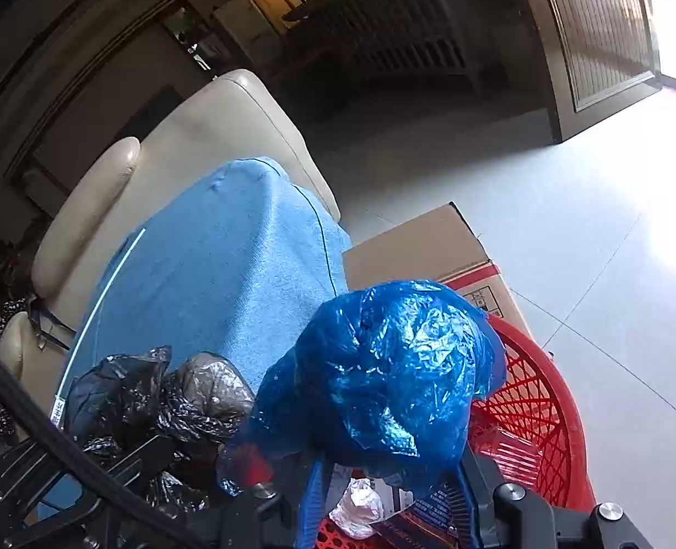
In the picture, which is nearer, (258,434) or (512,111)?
(258,434)

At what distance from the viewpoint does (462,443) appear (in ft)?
0.256

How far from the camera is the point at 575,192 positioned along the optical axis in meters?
0.881

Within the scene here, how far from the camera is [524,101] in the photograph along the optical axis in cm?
134.4

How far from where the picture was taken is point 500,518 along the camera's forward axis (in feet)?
0.186

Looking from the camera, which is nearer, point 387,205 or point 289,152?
point 289,152

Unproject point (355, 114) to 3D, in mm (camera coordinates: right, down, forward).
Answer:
(91, -1165, 2250)

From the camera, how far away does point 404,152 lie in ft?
5.065

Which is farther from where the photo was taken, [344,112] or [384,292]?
[344,112]

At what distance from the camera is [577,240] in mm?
781

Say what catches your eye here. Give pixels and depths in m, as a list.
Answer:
- cardboard box (422, 246): 0.454 m
- white crumpled wad (359, 508): 0.225 m
- crumpled blue plastic bag (395, 368): 0.084 m
- red lattice basket (544, 417): 0.171 m
- pale tiled floor (654, 307): 0.546 m
- small dark blue packet (422, 533): 0.207 m

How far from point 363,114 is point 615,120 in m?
1.582

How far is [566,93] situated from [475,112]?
0.581 metres

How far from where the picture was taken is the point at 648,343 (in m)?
0.512

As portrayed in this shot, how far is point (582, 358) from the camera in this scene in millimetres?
596

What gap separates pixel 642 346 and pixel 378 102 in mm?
2192

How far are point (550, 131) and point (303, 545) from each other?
153.0cm

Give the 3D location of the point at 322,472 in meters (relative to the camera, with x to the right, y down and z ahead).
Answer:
(-0.006, 0.056, 0.085)
